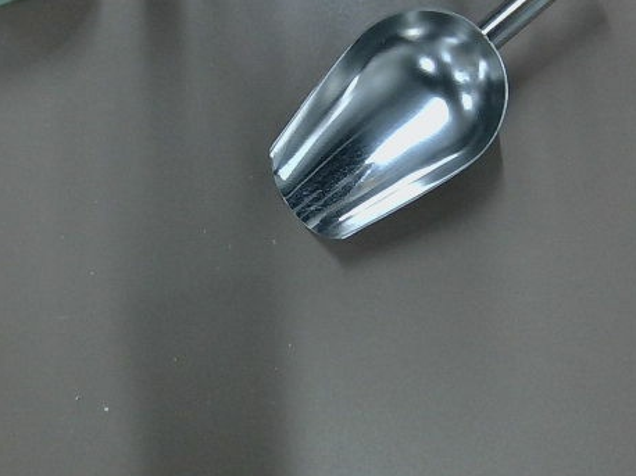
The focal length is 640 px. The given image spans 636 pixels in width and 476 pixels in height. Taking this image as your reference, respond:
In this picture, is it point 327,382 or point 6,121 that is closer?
point 327,382

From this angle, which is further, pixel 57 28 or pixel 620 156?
pixel 57 28

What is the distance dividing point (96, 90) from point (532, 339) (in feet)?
1.02

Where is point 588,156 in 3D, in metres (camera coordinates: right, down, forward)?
(0.162, -0.049, 0.379)

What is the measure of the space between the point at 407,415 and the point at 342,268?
94 mm

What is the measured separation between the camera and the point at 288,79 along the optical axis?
1.313 ft

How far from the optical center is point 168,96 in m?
0.41

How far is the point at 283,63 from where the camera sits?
1.317 feet

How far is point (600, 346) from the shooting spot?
0.37 metres

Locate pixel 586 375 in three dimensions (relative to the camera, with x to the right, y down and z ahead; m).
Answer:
(0.155, 0.079, 0.369)

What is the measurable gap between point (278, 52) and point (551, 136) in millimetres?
176

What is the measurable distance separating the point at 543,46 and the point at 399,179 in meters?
0.13

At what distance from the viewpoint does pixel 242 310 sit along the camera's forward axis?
0.39 meters

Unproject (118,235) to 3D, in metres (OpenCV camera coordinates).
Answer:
(-0.124, -0.002, 0.402)

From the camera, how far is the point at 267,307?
390mm

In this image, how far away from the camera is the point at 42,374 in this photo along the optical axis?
1.307ft

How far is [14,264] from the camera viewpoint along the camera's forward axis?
40.6 cm

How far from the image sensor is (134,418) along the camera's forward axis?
0.39m

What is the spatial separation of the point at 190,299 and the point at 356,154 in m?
0.13

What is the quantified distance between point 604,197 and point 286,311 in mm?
201

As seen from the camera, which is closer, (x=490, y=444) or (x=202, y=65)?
(x=490, y=444)
